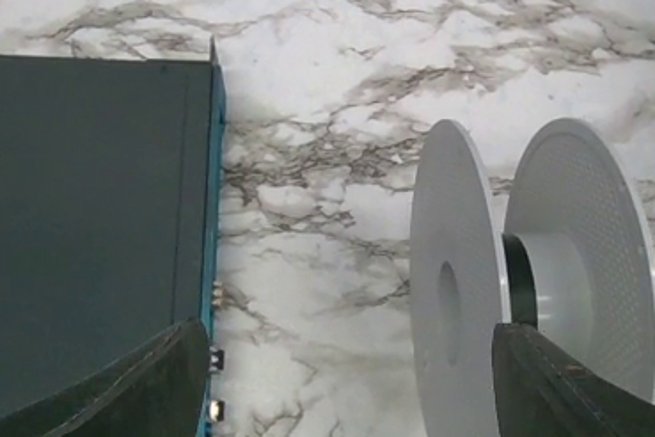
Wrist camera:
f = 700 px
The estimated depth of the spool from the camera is 338 mm.
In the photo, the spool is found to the right of the gripper.
